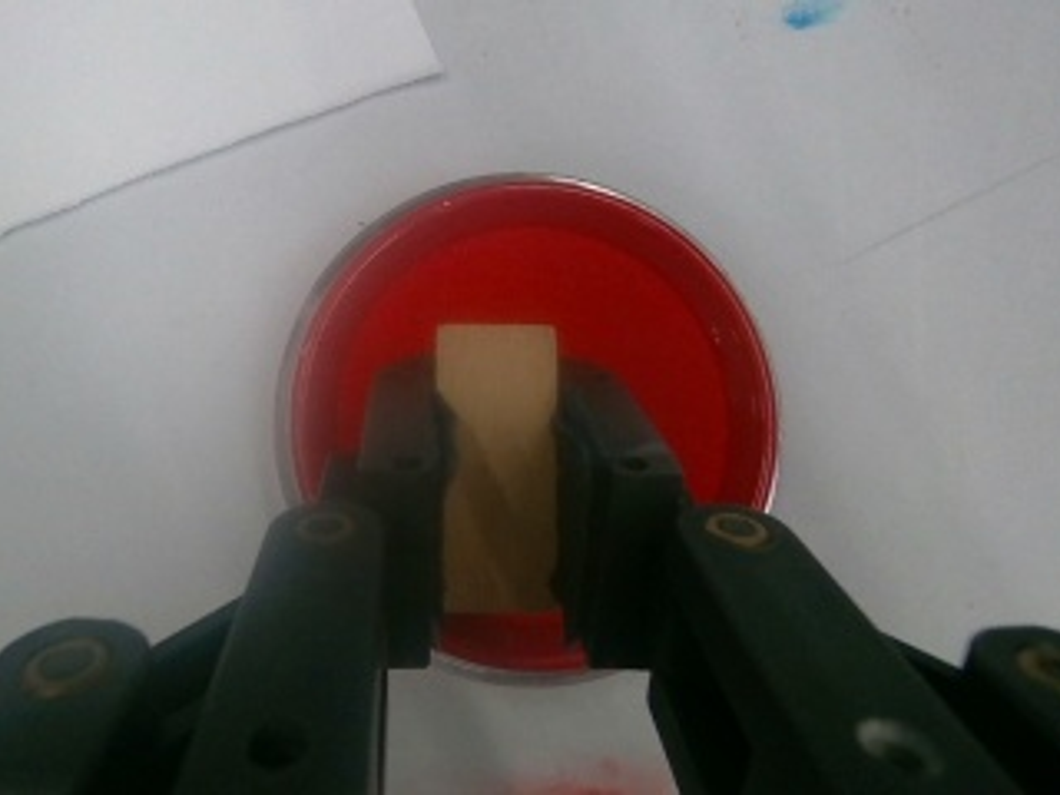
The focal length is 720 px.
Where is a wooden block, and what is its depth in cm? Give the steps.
Position in the image: (495, 462)
Edges: (496, 326), (496, 617)
Apparent size = 617 - 326 = 291 px
Real size ≈ 3.7 cm
Distance = focal length × real size / apparent size = 720 × 3.7 / 291 = 9.2 cm
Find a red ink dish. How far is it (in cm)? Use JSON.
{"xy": [674, 332], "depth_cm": 11.7}
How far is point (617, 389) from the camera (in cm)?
9.1
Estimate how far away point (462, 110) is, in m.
0.130
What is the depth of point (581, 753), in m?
0.120
